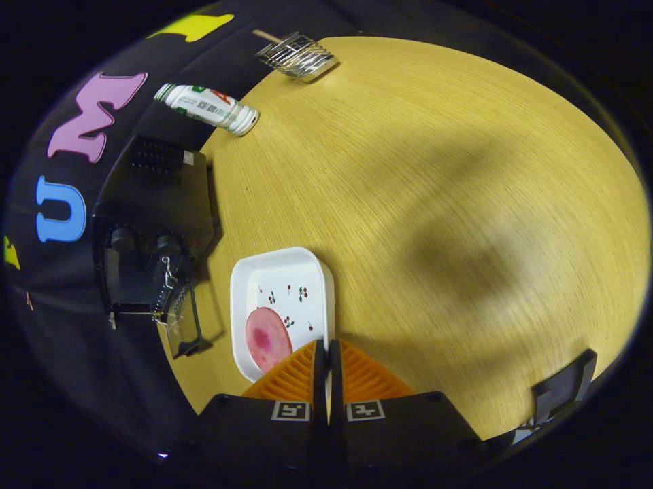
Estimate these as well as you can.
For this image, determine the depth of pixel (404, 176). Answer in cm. 15.6 cm
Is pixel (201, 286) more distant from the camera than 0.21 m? yes
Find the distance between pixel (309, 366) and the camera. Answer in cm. 10.8 cm
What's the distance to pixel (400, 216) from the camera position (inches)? 6.1 in
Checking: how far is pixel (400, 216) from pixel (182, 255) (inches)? 11.4 in
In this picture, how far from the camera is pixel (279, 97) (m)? 0.292 m
